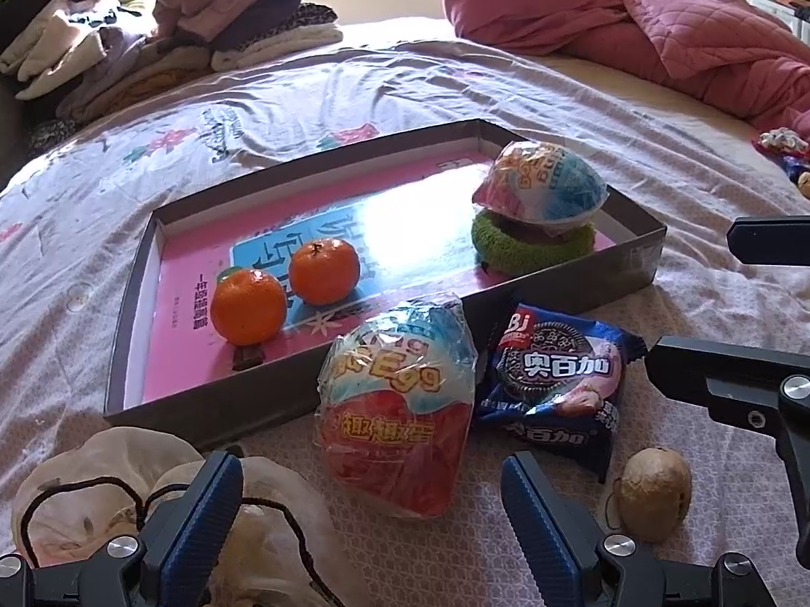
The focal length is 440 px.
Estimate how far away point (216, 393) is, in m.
0.172
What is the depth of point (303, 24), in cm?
100.4
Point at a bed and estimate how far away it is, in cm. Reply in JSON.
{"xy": [30, 254], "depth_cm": 37.2}
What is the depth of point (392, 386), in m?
0.133
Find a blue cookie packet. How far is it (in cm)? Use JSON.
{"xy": [557, 389], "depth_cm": 15.1}
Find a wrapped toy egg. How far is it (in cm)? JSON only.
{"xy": [397, 413], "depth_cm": 13.1}
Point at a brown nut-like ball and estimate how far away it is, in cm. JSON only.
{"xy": [656, 494], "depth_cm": 11.9}
